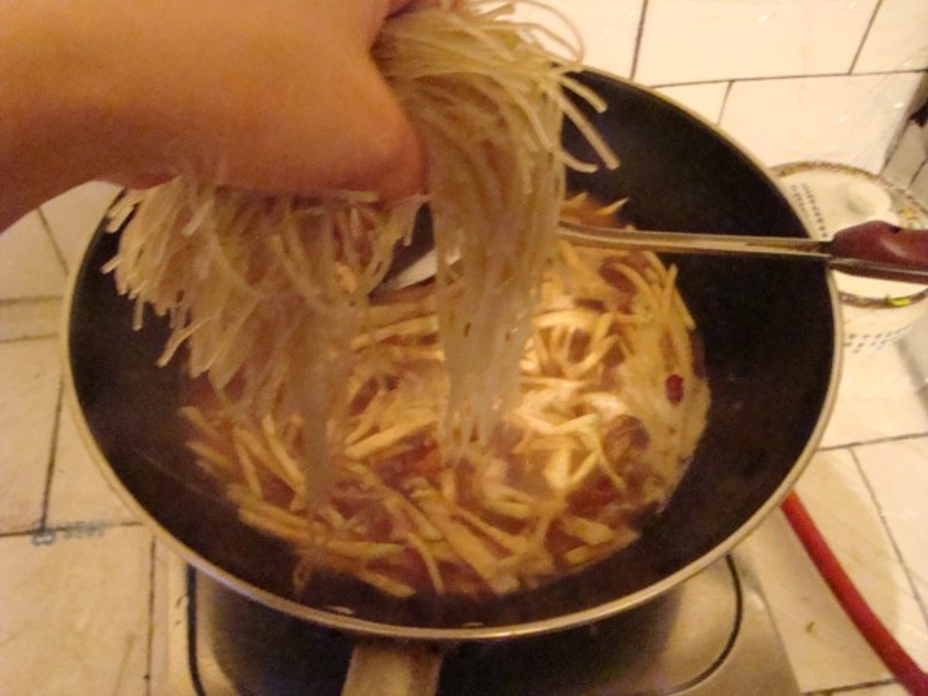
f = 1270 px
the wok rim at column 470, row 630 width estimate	258mm
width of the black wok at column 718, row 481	320mm
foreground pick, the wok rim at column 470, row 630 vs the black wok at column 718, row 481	The wok rim
